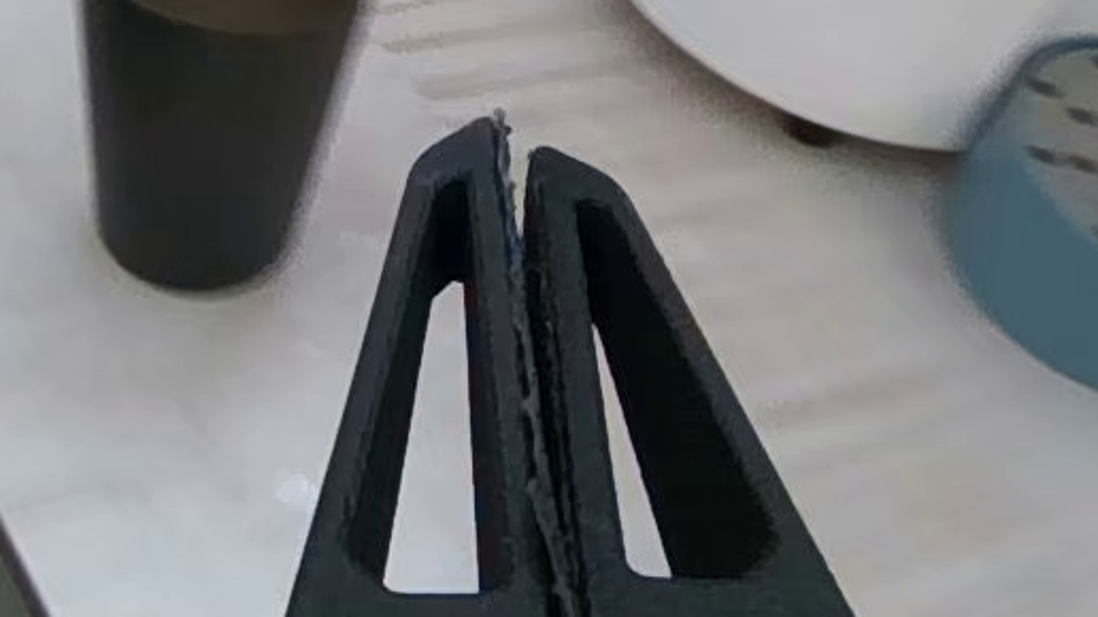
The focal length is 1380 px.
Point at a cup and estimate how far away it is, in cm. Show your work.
Location: (220, 56)
Opposite edges: (84, 60), (347, 60)
Size in the image = 347 - 84 = 263 px
Real size ~ 6.7 cm
Depth = focal length * real size / size in the image = 1380 * 6.7 / 263 = 35.2 cm
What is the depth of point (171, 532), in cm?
36.5
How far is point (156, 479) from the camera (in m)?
0.375
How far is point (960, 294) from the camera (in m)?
0.472
